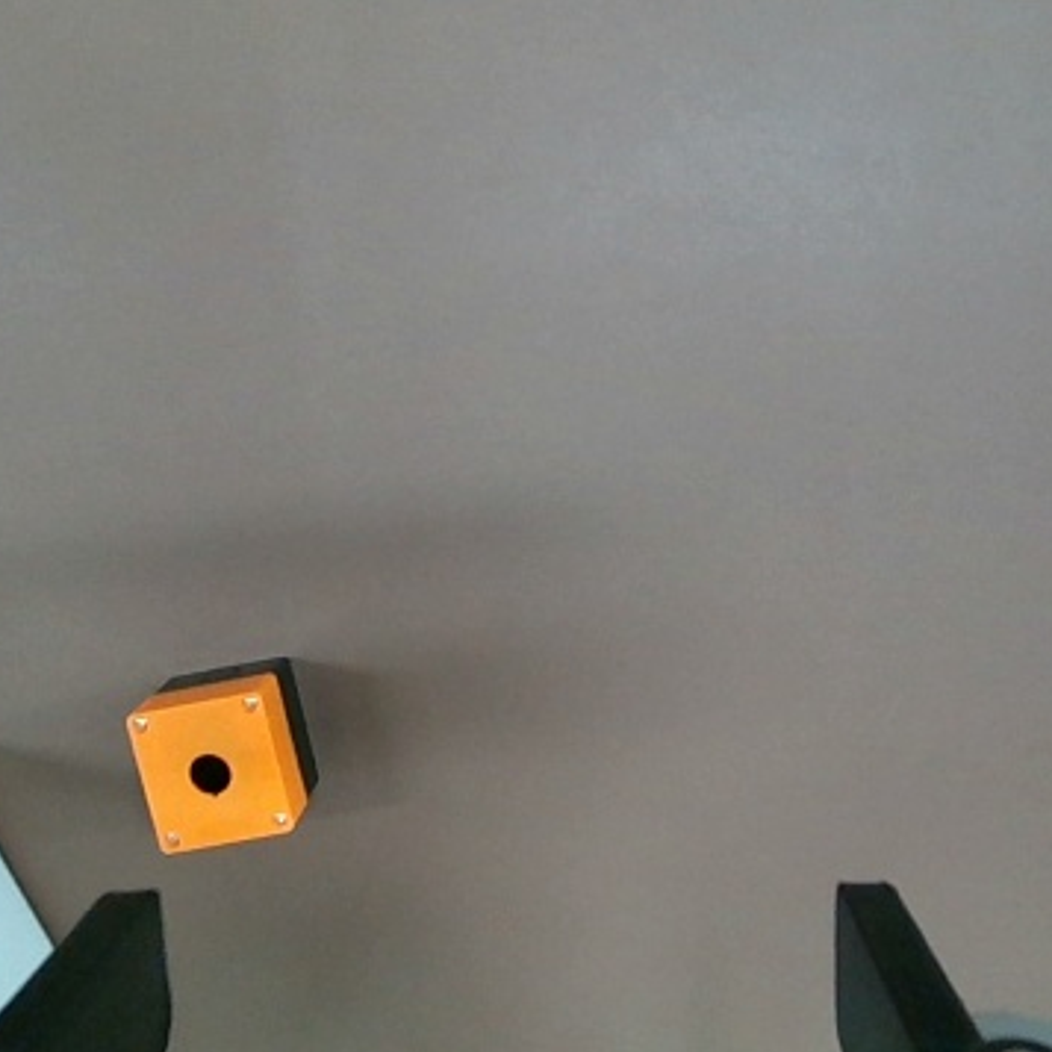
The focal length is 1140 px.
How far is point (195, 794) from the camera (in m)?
0.588
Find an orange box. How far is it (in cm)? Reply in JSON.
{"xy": [219, 744], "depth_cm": 58.4}
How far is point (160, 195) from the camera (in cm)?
60.2
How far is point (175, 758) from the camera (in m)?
0.585
